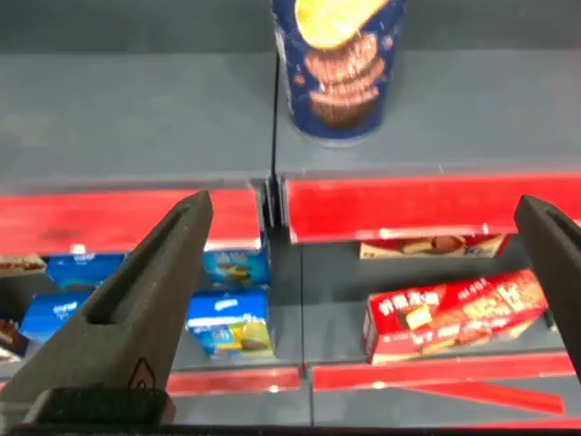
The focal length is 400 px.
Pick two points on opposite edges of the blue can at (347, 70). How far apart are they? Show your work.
Physical size ≈ 7.1 cm
Edges: (281, 70), (391, 70)
Size in pixels = 391 − 281 = 110 px
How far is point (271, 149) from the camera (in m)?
0.28
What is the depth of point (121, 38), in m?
0.35
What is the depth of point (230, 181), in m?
0.26
